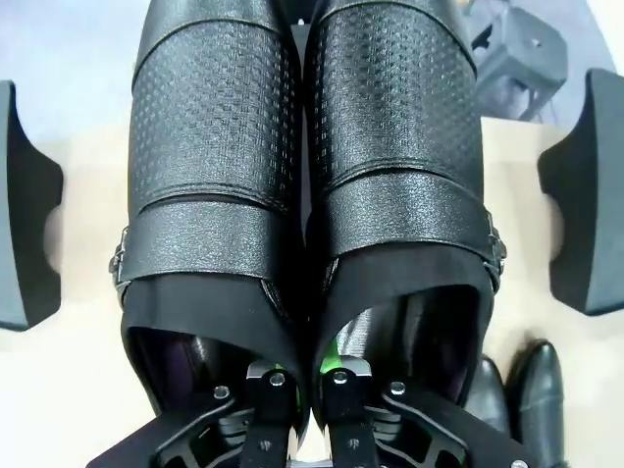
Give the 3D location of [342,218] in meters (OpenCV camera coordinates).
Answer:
(0.009, -0.005, 0.106)

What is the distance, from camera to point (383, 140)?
0.105 m

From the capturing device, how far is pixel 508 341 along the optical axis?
13.09 inches

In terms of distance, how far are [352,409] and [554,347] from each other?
0.373 metres

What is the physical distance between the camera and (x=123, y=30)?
116.2cm

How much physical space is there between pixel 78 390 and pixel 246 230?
370mm

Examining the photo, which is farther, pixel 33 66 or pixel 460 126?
pixel 33 66

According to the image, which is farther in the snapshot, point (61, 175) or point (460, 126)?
point (61, 175)

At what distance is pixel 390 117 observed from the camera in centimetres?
10.5

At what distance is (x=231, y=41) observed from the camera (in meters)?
0.107

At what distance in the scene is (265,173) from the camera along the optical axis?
10.9cm

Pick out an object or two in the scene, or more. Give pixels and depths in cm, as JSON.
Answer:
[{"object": "held shoes", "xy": [263, 146], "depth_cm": 10.9}]

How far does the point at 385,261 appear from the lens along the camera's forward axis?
97mm

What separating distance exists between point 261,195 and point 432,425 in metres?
0.083

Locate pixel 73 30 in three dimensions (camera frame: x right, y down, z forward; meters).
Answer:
(-1.076, -0.923, 1.153)

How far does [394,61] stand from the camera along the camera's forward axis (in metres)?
0.106

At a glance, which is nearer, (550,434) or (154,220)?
(154,220)

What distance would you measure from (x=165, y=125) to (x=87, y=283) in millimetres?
308
